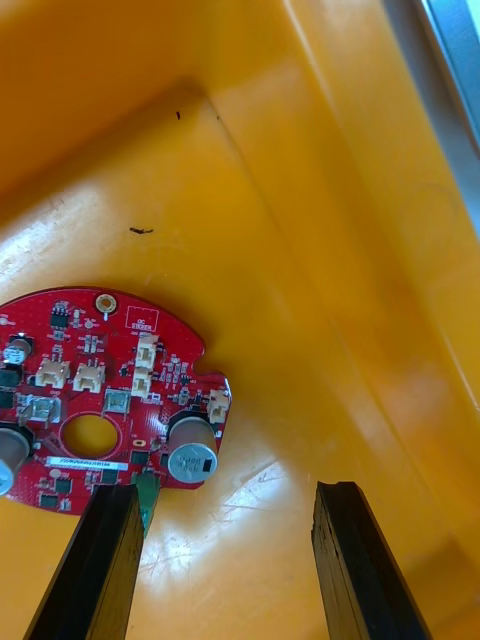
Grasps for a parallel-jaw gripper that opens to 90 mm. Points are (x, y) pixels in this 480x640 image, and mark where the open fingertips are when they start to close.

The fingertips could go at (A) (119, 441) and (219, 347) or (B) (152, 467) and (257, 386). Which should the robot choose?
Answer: B

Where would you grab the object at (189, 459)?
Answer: [[168, 393], [235, 461]]

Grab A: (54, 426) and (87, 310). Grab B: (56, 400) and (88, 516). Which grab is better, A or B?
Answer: A

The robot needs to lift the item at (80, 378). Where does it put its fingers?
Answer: [[69, 413], [76, 332]]

